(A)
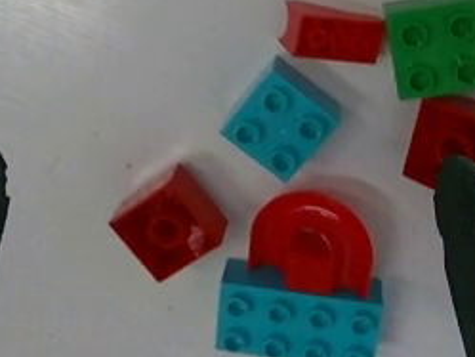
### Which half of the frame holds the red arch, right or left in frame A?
Right.

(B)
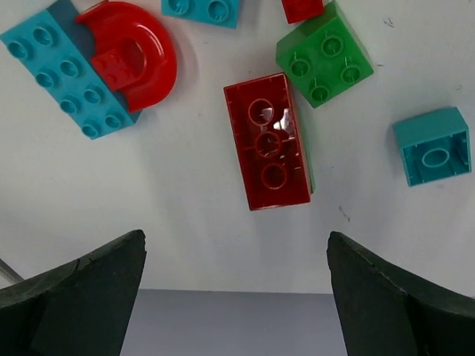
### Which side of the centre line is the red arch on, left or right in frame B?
Left.

